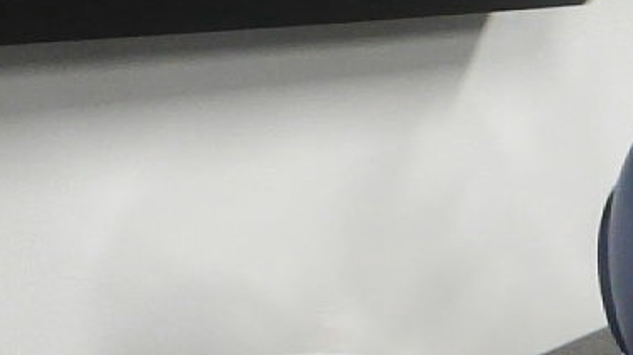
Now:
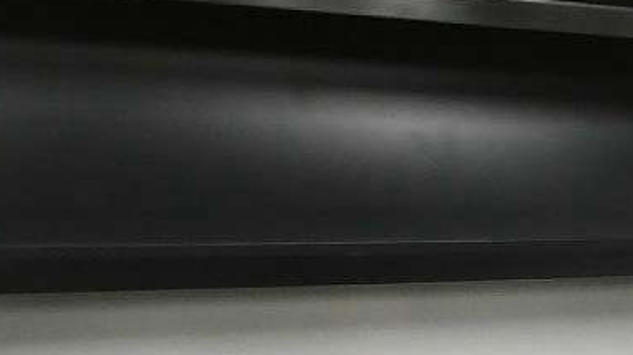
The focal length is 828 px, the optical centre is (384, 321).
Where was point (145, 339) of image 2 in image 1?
out of view
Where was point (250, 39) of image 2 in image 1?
out of view
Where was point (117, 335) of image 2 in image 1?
out of view
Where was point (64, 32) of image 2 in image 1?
out of view
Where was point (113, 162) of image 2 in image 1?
out of view
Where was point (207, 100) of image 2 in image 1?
out of view
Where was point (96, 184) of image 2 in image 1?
out of view
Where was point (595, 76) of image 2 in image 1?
out of view
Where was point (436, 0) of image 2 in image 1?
out of view
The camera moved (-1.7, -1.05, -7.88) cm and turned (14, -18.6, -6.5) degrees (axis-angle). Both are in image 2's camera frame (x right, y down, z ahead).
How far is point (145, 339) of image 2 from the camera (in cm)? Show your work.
In image 1: out of view, so can't triangulate
Depth ~ 41.8 cm
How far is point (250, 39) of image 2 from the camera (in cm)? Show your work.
In image 1: out of view, so can't triangulate
Depth ~ 36.9 cm
